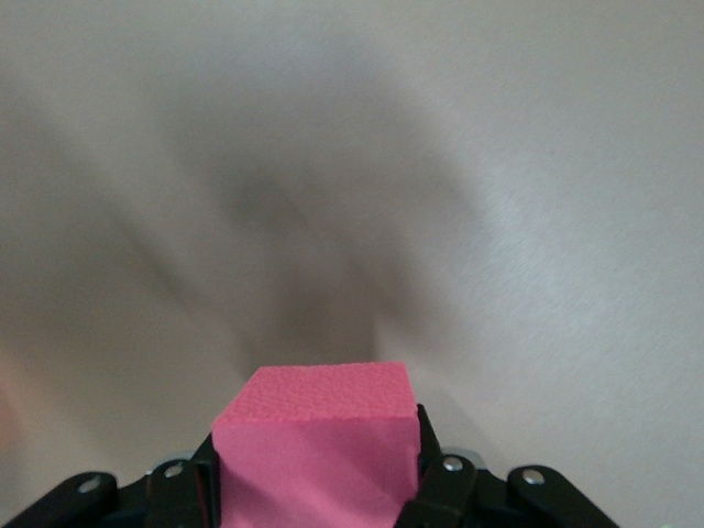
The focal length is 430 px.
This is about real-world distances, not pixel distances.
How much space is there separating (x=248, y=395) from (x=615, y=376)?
0.554 feet

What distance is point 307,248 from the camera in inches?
8.42

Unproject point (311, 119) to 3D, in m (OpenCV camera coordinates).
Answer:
(-0.021, -0.070, 0.204)

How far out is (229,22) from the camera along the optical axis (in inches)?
8.00

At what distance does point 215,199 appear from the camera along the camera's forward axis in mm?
218

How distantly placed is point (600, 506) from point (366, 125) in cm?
21.9

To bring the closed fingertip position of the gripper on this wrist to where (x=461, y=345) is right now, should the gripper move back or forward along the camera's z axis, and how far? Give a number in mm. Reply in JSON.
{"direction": "forward", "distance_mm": 45}

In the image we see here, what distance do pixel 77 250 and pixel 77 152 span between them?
0.175 ft

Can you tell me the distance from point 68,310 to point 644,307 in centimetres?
30.0

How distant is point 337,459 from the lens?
4.70 inches

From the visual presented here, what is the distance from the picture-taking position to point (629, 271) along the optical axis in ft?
0.626

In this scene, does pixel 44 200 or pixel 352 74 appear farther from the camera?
pixel 44 200

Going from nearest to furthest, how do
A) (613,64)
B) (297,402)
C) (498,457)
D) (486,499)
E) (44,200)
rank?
(486,499) → (297,402) → (613,64) → (498,457) → (44,200)

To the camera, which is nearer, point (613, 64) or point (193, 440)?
point (613, 64)

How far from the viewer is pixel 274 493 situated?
12.0cm

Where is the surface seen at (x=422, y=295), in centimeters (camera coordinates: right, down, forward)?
(3.3, 1.4, 20.8)

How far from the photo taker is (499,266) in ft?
0.657

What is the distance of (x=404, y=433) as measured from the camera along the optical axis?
11.9 centimetres

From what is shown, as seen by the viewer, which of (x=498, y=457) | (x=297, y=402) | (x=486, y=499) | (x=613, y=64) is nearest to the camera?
(x=486, y=499)

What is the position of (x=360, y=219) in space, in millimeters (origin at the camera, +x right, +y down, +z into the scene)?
(3, -23, 207)

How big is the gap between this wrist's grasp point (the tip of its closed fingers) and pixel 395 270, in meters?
0.079

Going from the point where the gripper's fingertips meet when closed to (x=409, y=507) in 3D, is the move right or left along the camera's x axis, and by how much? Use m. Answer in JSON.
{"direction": "right", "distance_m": 0.022}

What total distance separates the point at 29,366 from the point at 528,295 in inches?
11.26

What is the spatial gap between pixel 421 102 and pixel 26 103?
21.0cm

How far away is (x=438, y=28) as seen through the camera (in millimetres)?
189

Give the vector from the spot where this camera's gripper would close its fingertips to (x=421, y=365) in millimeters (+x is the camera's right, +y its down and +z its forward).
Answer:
(44, -10, 50)

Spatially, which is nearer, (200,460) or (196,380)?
(200,460)
